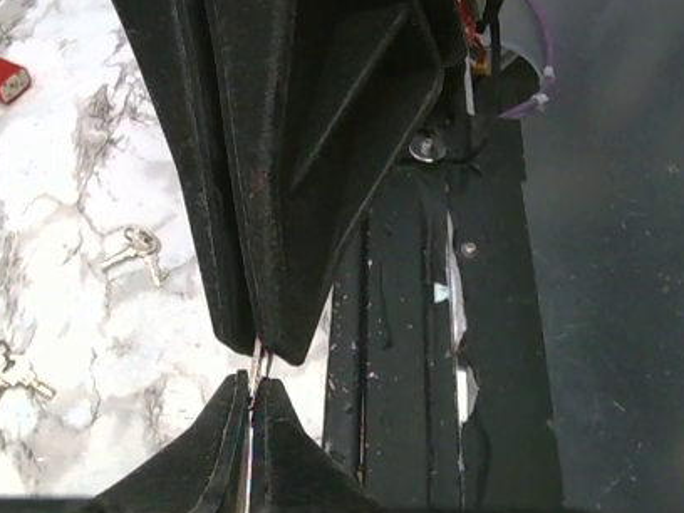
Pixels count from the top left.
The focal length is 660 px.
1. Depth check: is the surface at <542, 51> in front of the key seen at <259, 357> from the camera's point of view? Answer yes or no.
no
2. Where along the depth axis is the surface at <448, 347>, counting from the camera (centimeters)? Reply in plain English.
Measured from the camera, the surface at <448, 347> is 45.6 centimeters away.
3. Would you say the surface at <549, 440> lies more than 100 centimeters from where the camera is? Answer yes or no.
no
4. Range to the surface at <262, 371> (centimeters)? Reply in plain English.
From the lens, the surface at <262, 371> is about 14.4 centimeters away.
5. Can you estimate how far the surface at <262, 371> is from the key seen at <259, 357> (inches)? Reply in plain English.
From the key seen at <259, 357> to the surface at <262, 371> it is 0.2 inches.
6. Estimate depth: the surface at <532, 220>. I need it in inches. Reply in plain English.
The z-distance from the camera to the surface at <532, 220> is 20.5 inches.
